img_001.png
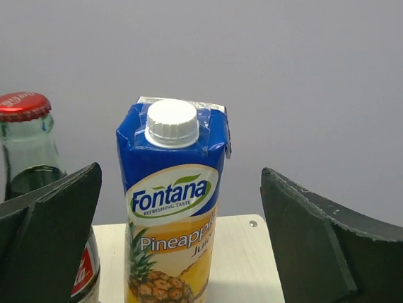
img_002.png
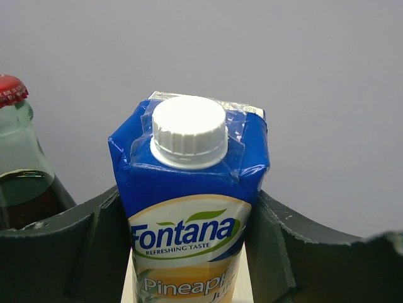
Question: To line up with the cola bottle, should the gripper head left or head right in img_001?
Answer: Left.

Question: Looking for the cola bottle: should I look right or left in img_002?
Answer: Left.

